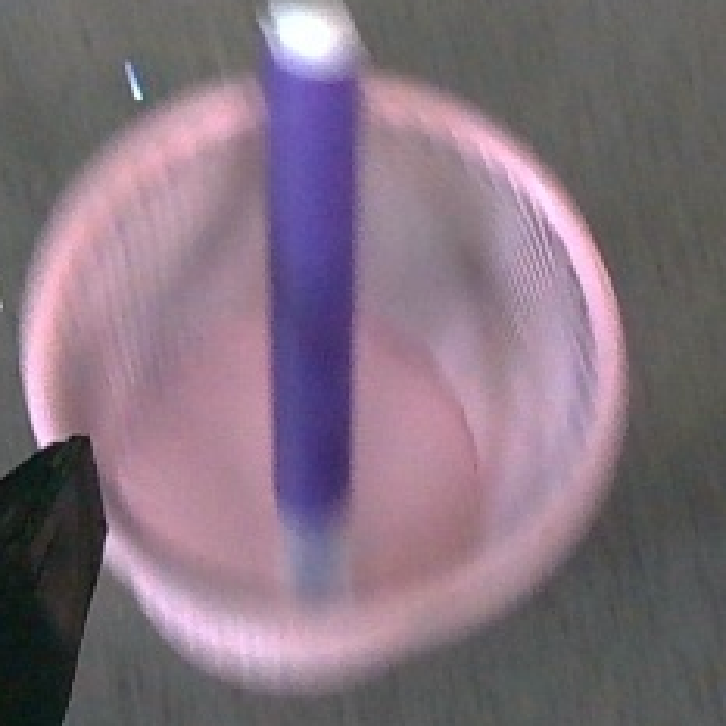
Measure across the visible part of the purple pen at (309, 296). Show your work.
Physical span ~ 1.3 cm
Edges: (272, 296), (353, 296)
Span in pixels = 353 - 272 = 81 px
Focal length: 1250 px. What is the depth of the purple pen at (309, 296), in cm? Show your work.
Distance = focal length * physical span / span in pixels = 1250 * 1.3 / 81 = 20.1 cm
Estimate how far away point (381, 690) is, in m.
0.258
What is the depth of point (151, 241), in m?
0.207
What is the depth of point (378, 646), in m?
0.170
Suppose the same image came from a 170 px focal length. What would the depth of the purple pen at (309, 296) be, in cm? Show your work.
Distance = focal length * physical span / span in pixels = 170 * 1.3 / 81 = 2.7 cm
